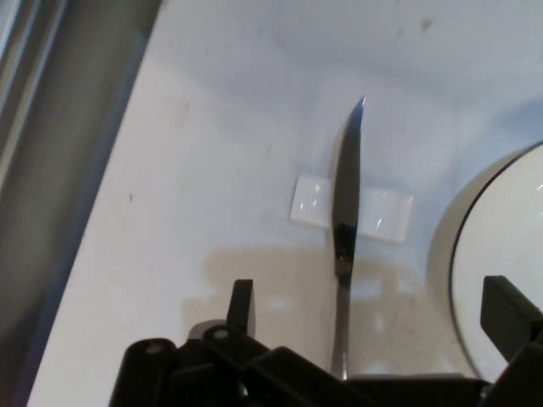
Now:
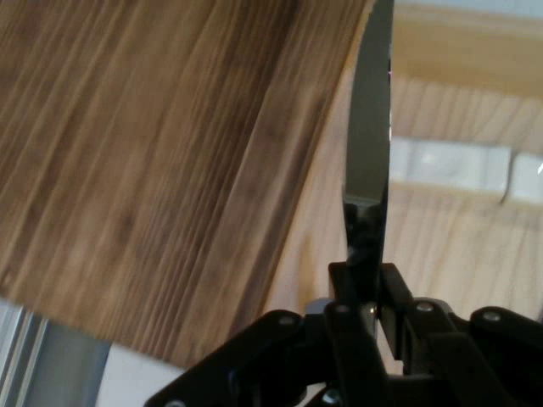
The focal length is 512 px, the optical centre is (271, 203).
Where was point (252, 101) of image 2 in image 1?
out of view
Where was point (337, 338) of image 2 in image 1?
on the gripper
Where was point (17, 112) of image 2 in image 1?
out of view
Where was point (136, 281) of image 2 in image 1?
out of view
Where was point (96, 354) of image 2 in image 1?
out of view
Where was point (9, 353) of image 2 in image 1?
out of view
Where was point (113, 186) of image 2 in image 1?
out of view
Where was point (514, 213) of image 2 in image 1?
out of view
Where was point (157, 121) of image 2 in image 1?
out of view
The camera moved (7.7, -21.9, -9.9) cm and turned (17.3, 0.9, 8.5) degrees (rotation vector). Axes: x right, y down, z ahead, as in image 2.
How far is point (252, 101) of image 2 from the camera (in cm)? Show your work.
Same point in image 1: out of view, so can't triangulate
Depth ≈ 40.7 cm
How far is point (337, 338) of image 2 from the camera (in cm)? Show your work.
Same point in image 1: it moves with the camera, so can't triangulate
Depth ≈ 11.7 cm
